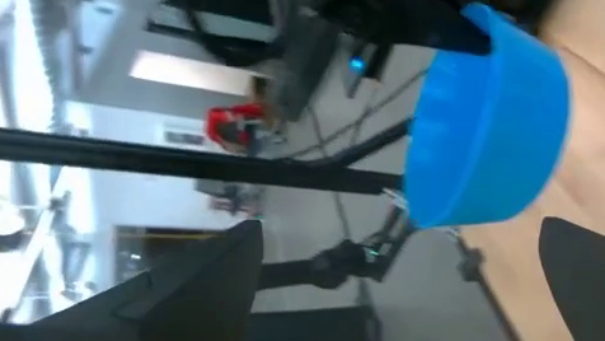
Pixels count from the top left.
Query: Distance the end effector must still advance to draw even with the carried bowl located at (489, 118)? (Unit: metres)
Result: 0.066
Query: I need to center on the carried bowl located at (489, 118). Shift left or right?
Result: right
